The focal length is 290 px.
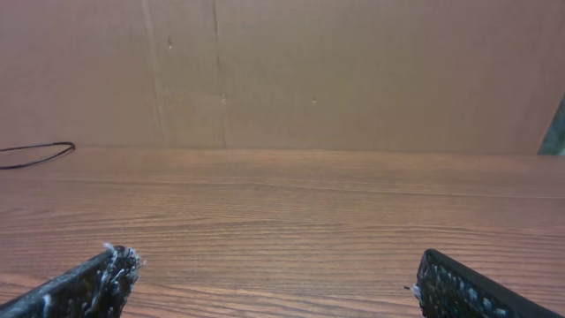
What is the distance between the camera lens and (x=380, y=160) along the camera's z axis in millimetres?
581

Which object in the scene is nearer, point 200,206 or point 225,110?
point 200,206

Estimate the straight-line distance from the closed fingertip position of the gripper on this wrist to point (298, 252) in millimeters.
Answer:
273

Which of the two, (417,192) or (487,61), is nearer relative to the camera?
(417,192)

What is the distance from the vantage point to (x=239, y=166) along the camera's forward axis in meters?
0.567

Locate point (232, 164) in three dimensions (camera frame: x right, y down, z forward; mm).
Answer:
(-95, 14, 576)

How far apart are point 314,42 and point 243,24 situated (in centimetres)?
14.1

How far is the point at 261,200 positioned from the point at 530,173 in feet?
1.621

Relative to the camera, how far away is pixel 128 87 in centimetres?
61.8

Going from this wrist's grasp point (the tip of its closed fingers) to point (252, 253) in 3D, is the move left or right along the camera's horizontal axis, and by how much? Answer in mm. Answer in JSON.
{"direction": "left", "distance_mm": 34}

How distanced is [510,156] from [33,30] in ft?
3.341

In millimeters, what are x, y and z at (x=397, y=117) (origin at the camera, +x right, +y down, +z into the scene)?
(244, -83, 592)

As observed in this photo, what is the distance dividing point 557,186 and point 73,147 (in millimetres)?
971

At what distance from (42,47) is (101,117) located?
0.174 m

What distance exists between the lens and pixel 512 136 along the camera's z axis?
587 mm

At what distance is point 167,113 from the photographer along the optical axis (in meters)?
0.635

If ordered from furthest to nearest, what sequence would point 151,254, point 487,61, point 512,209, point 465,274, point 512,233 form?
point 487,61, point 512,209, point 512,233, point 151,254, point 465,274

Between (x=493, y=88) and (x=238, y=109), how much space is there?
0.510 metres

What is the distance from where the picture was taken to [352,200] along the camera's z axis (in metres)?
0.454

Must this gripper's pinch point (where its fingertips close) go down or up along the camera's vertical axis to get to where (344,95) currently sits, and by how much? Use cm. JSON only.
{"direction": "up", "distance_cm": 16.1}

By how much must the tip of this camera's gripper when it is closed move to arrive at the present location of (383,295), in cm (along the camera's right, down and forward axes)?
(10.8, 10.8, 20.1)

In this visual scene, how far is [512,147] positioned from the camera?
0.597 metres

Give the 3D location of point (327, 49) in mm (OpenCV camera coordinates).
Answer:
(92, -209, 549)

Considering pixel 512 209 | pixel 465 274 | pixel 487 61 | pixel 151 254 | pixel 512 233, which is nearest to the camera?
pixel 465 274

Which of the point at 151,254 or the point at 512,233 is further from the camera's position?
the point at 512,233

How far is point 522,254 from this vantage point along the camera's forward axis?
0.343m

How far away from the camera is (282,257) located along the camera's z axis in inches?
13.66
